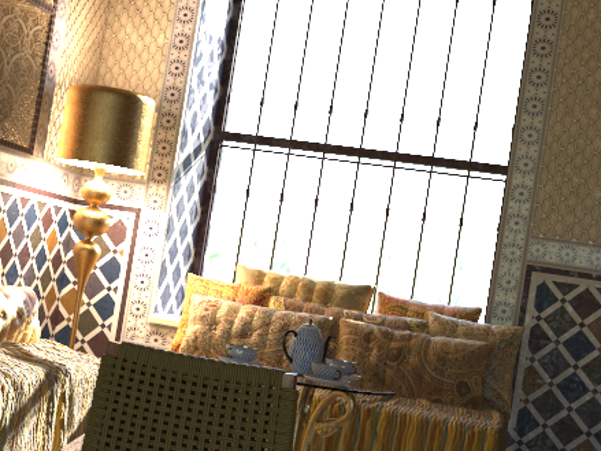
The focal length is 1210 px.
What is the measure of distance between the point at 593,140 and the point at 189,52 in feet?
11.4

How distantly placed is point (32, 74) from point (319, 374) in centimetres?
431

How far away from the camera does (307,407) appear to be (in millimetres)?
7112

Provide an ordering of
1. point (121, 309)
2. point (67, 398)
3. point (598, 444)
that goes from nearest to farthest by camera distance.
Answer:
1. point (67, 398)
2. point (598, 444)
3. point (121, 309)

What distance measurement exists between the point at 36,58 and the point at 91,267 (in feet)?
5.71

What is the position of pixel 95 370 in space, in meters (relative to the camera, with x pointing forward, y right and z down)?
(8.14, -1.39, 0.98)

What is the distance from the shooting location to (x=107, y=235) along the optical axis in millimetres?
10575

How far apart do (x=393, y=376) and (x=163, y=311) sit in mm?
2538

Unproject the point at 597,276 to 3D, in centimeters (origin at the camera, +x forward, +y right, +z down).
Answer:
(967, 230, 40)

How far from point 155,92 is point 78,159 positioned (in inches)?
54.5

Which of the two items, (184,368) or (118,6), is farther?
(118,6)

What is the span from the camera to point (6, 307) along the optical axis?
25.8 feet

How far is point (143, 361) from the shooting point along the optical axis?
12.0 ft

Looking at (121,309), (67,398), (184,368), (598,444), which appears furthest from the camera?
(121,309)

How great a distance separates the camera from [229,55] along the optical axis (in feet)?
37.7

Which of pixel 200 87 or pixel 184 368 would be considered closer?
pixel 184 368

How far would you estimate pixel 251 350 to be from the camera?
6.86 metres

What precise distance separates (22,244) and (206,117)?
231 centimetres

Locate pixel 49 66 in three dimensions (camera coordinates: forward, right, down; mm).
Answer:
(9760, -2042, -1295)

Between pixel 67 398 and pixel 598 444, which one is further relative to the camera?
pixel 598 444

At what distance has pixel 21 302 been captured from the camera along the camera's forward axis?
8.12 m

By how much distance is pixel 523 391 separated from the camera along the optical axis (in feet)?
31.9

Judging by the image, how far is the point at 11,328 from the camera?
794 cm
